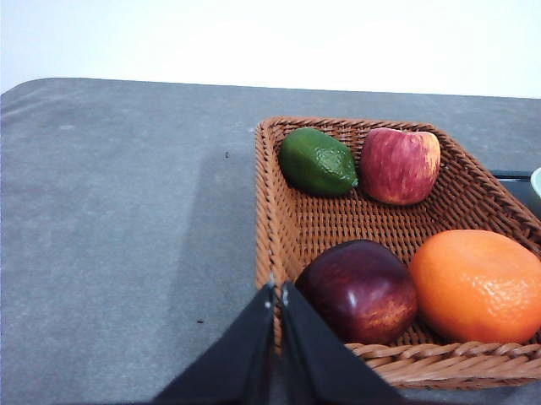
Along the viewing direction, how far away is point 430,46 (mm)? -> 684 millimeters
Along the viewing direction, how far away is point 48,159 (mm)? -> 423 millimeters
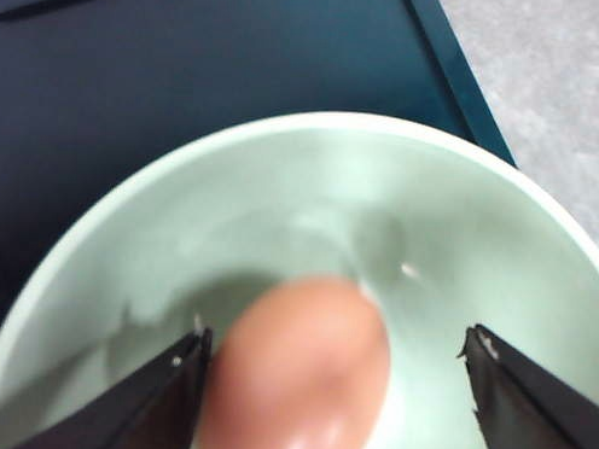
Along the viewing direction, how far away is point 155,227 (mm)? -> 126 millimeters
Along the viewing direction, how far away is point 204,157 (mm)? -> 116 millimeters
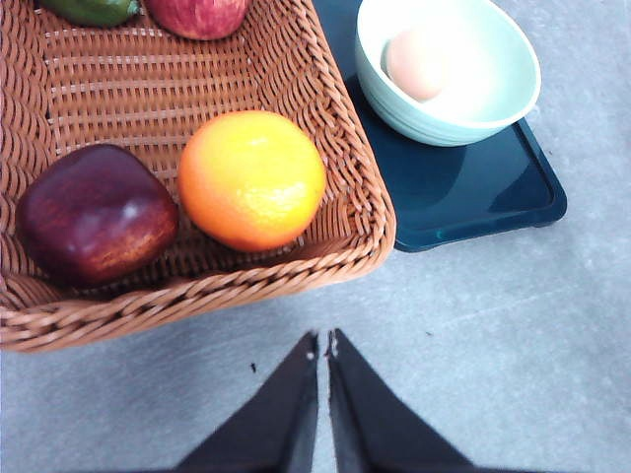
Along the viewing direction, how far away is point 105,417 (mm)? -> 218 millimeters
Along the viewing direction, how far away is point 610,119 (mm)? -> 423 millimeters
